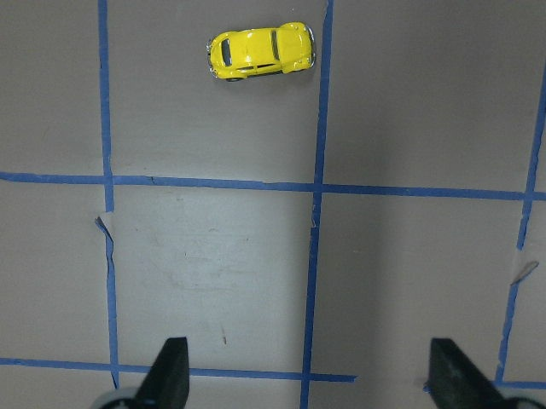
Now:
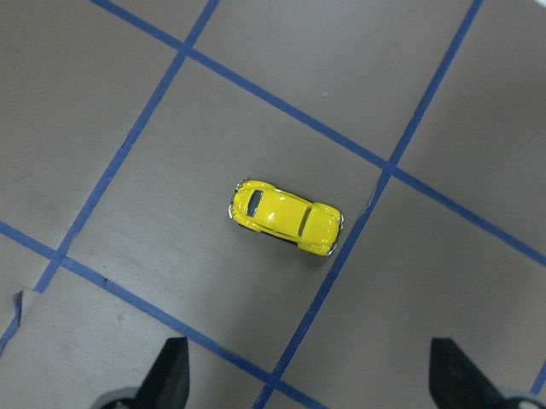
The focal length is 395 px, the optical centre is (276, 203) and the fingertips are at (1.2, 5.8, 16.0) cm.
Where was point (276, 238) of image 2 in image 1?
[262, 75]
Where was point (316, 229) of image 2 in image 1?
[290, 47]
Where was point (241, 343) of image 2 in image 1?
[279, 172]
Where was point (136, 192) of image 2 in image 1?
[133, 99]
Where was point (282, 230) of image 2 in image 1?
[261, 62]
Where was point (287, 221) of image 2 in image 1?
[260, 51]
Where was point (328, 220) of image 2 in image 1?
[297, 34]
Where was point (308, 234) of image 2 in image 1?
[284, 55]
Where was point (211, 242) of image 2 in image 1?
[212, 107]
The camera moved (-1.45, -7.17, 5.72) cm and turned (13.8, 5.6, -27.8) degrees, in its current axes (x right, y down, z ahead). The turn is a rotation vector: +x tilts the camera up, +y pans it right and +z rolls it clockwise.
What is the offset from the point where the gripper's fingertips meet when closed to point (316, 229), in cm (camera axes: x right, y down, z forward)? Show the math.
In image 1: (290, 47)
Lens distortion: small
Corrected for the turn = (290, 47) rotated by (-13.8, -5.6, 27.8) degrees = (298, 160)
Shift in y = 160 − 229 = -69 px
Pixels from centre = 160 − 203 = -43 px
Depth = (focal length × move down − pixels from centre × move ahead) / shift = (395 × (-7.17) − (-43) × 5.72) / (-69) = (-2832.15 − (-245.96)) / (-69) = -2586.19 / (-69) = 37.5 cm
Right of the camera = (x − centre x) × depth / focal length = (316 − 276) × 37.5 / 395 = 3.8 cm
Down from the camera = (y − centre y) × depth / focal length = (229 − 203) × 37.5 / 395 = 2.5 cm
Offset = (right, down, depth) − fingertips = (3.8, 2.5, 37.5) − (1.2, 5.8, 16.0) = (2.6, -3.3, 21.5) cm
Between the fingers? no
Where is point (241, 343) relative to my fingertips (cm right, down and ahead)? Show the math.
In image 1: (279, 172)
Lens distortion: small
Corrected for the turn = (279, 172) rotated by (-13.8, -5.6, 27.8) degrees = (233, 260)
Shift in y = 260 − 343 = -83 px
Pixels from centre = 260 − 203 = 57 px
Depth = (focal length × move down − pixels from centre × move ahead) / shift = (395 × (-7.17) − 57 × 5.72) / (-83) = (-2832.15 − 326.04) / (-83) = -3158.19 / (-83) = 38.1 cm
Right of the camera = (x − centre x) × depth / focal length = (241 − 276) × 38.1 / 395 = -3.4 cm
Down from the camera = (y − centre y) × depth / focal length = (343 − 203) × 38.1 / 395 = 13.5 cm
Offset = (right, down, depth) − fingertips = (-3.4, 13.5, 38.1) − (1.2, 5.8, 16.0) = (-4.6, 7.7, 22.1) cm
Between the fingers? no
